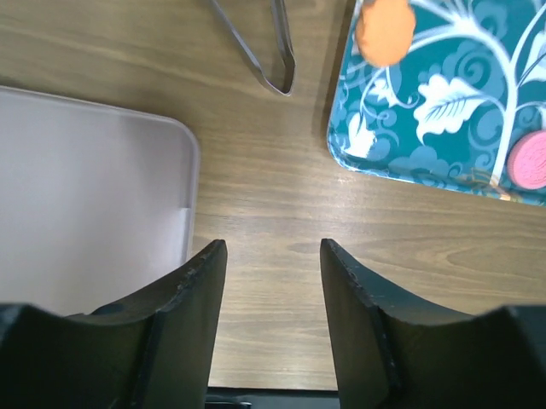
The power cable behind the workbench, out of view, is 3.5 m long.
(1) Along the viewing direction, how far away is the point at 373,220?
Solution: The range from the camera to the point at 373,220 is 25.3 cm.
(2) I'd like the distance from the camera to the point at 95,307.
Solution: The distance from the camera to the point at 95,307 comes out to 23.9 cm.
(3) Tell me: the point at 328,114 or the spot at 384,31, which is nearer the camera?
Solution: For the point at 328,114 versus the spot at 384,31, closer to the camera is the spot at 384,31.
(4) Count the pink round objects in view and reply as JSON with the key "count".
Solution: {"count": 1}
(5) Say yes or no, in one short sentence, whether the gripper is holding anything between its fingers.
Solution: No, there is nothing between the gripper's fingers.
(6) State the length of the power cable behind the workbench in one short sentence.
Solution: The power cable is 3.5 m long.
(7) what depth is the spot at 534,163 at
Solution: The z-distance from the camera to the spot at 534,163 is 24.8 cm.
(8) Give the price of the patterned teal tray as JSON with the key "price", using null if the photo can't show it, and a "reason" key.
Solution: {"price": null, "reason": "The photo can't show what the tray cost."}
